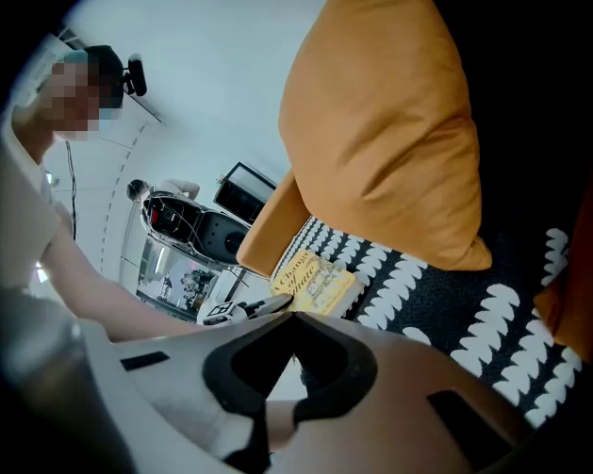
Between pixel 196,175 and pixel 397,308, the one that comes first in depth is pixel 397,308.
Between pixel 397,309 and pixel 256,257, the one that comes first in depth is pixel 397,309.
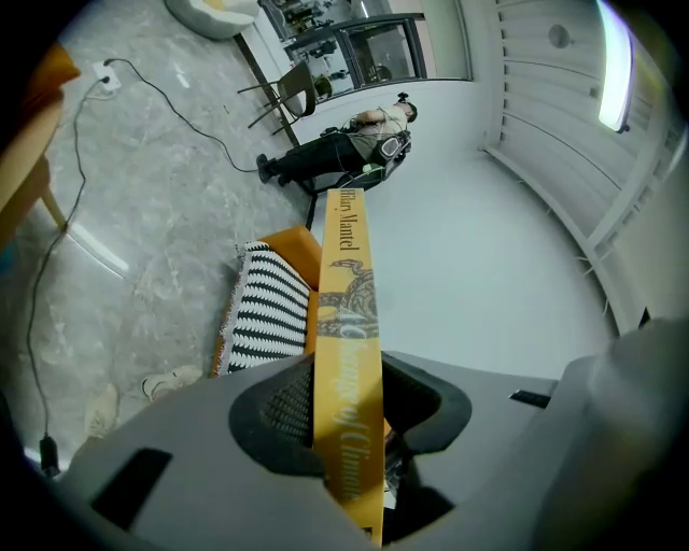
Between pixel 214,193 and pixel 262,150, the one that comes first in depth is pixel 214,193.
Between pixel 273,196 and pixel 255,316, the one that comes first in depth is pixel 255,316.
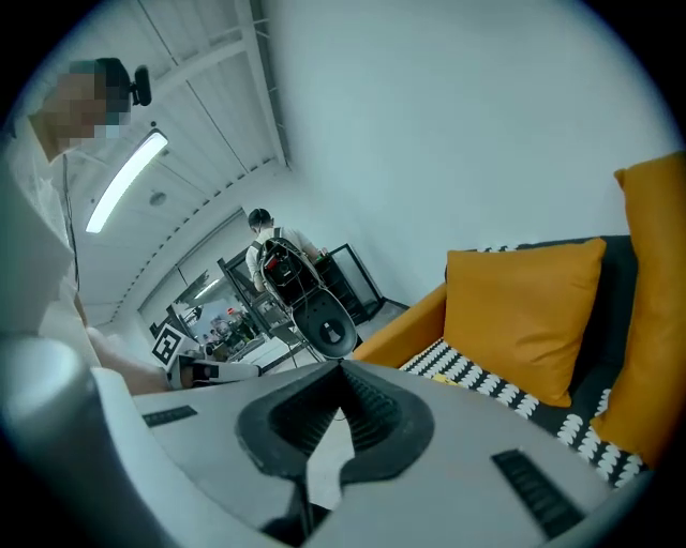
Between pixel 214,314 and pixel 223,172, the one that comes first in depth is pixel 223,172.
